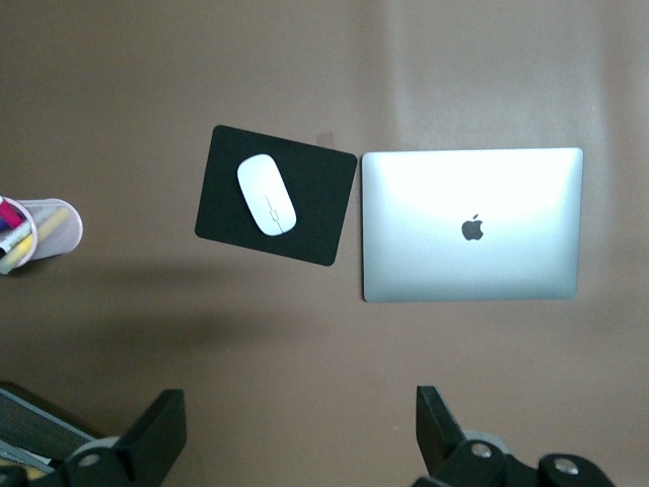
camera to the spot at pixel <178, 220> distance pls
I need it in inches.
22.0 in
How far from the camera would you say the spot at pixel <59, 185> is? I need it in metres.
0.558 m
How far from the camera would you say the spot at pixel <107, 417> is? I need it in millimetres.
597 mm
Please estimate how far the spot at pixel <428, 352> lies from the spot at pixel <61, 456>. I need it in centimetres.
55.5 cm
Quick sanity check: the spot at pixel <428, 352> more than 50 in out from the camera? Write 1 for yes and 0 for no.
0
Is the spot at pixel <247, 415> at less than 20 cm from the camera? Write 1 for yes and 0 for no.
0
